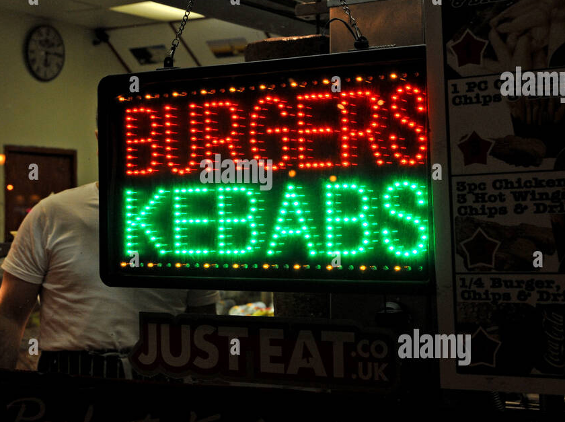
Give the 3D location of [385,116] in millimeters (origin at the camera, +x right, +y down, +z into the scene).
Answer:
(205, -190, 1575)

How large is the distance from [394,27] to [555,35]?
0.69 metres

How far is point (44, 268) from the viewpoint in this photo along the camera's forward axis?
252cm

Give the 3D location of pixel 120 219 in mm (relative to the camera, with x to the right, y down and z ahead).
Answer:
(-371, 19, 1771)

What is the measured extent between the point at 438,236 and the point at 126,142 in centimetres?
73

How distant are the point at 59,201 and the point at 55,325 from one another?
0.39 meters

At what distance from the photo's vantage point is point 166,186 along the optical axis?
173cm

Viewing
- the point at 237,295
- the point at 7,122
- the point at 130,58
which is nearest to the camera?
the point at 237,295

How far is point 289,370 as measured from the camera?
167cm

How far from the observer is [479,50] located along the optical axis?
151cm

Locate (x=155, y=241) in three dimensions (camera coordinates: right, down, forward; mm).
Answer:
(-287, 70, 1745)

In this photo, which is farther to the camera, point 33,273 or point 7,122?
point 7,122

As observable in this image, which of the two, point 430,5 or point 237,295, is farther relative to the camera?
point 237,295

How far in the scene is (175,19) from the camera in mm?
6142

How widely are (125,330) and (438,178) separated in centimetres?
117

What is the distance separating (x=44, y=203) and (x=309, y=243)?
1224 millimetres

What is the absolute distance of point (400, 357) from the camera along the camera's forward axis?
1.61m

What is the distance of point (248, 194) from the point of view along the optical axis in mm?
1657

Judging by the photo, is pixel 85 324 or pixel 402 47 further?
pixel 85 324

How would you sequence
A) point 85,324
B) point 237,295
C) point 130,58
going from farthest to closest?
point 130,58
point 237,295
point 85,324

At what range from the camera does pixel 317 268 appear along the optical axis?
5.28 ft

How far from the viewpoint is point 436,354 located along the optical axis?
157cm

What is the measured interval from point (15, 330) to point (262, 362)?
127 cm
